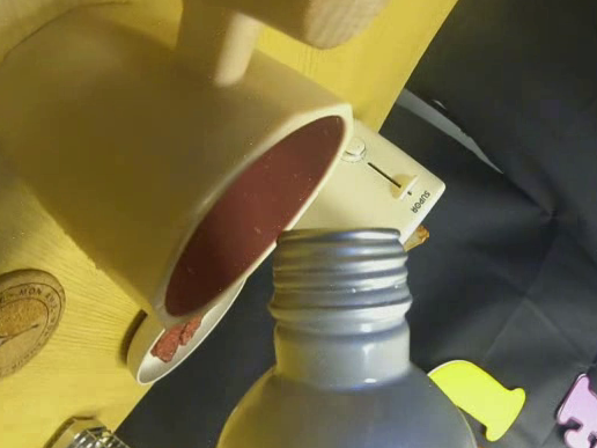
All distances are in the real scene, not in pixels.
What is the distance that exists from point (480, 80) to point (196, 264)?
39.50 inches

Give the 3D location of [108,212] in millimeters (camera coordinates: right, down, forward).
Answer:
(-38, -4, 69)

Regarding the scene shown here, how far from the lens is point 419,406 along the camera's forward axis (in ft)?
0.229

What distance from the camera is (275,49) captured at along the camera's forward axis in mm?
228

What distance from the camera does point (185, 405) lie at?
0.629 m

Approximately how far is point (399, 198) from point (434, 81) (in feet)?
2.343

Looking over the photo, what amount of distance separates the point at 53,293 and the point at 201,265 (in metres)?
0.134

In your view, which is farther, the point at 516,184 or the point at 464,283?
the point at 516,184

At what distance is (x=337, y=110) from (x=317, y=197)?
0.369 meters

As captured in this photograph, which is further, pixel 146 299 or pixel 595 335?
pixel 595 335

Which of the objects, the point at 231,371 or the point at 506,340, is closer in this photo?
the point at 231,371

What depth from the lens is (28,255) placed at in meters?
0.154

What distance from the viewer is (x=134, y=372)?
32.5cm

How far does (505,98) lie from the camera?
844 mm

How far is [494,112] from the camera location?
893 mm

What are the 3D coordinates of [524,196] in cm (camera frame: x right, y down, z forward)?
(68.0, -12.6, 101.6)

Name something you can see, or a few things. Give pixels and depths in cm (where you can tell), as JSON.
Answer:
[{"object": "small white dish", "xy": [172, 343]}, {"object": "clear bottle", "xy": [346, 439]}, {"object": "cream cup", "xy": [141, 149], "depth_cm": 6.7}, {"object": "round cork coaster", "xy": [4, 324]}]

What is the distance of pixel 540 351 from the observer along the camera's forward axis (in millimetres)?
814
